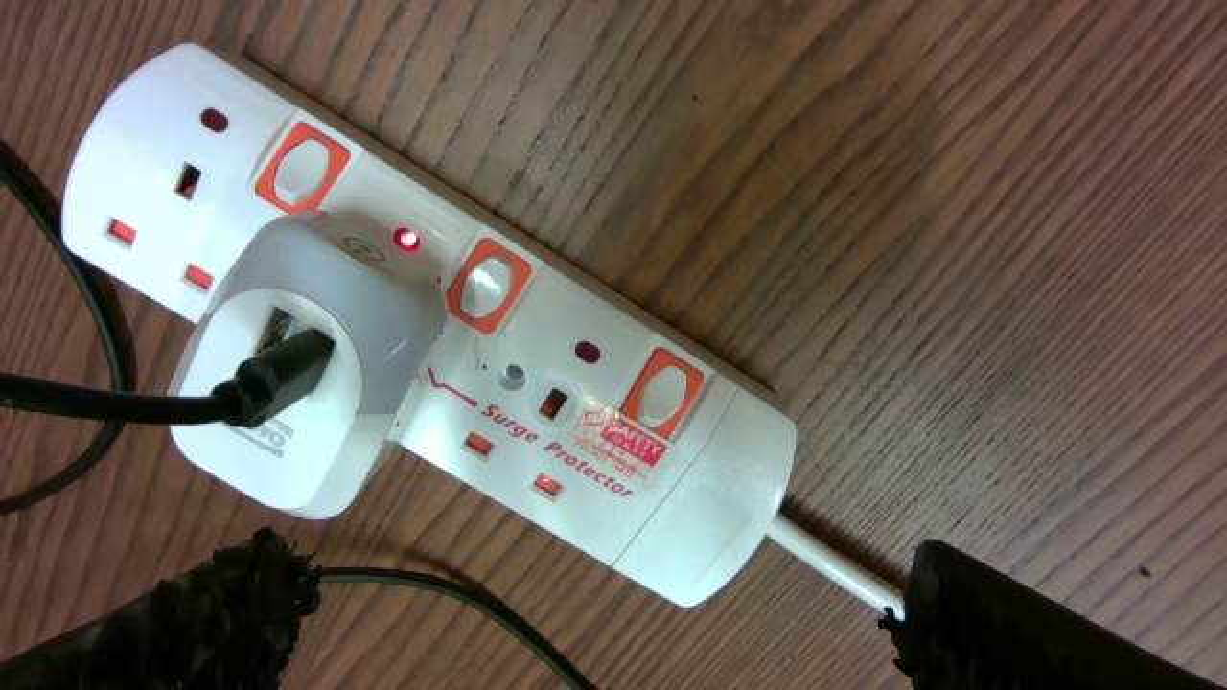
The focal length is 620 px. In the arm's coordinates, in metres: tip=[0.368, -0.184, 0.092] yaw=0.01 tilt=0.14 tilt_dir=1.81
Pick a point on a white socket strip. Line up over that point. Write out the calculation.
White socket strip: pixel (572, 409)
Spot straight below the gripper: (618, 395)
Gap right in the image: about -0.012 m
Gap up in the image: about -0.005 m
Image right, in the arm's axes = (cos(yaw), sin(yaw)) = (cos(0.01), sin(0.01)) = (1.000, 0.010)
Image up, in the arm's axes = (-sin(yaw), cos(yaw)) = (-0.010, 1.000)
Move = gap right * image right + gap up * image up = -0.012 * (1.000, 0.010) + (-0.005) * (-0.010, 1.000) = (-0.012, -0.005) m
Goal = tip + move = (0.368, -0.184) + (-0.012, -0.005) = (0.356, -0.189) m
Length of the move = sqrt((-0.012)^2 + (-0.005)^2) = 0.013 m
Lined up before the move (within 0.02 m)? 0.013 < 0.02, so yes
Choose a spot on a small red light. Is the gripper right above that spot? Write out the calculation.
Small red light: pixel (407, 238)
Spot straight below the gripper: (618, 395)
Gap right in the image: about -0.054 m
Gap up in the image: about 0.041 m
Image right, in the arm's axes = (cos(yaw), sin(yaw)) = (cos(0.01), sin(0.01)) = (1.000, 0.010)
Image up, in the arm's axes = (-sin(yaw), cos(yaw)) = (-0.010, 1.000)
Move = gap right * image right + gap up * image up = -0.054 * (1.000, 0.010) + 0.041 * (-0.010, 1.000) = (-0.054, 0.040) m
Goal = tip + move = (0.368, -0.184) + (-0.054, 0.040) = (0.314, -0.144) m
Length of the move = sqrt((-0.054)^2 + 0.040^2) = 0.067 m
Lined up (within 0.02 m)? 0.067 >= 0.02, so no
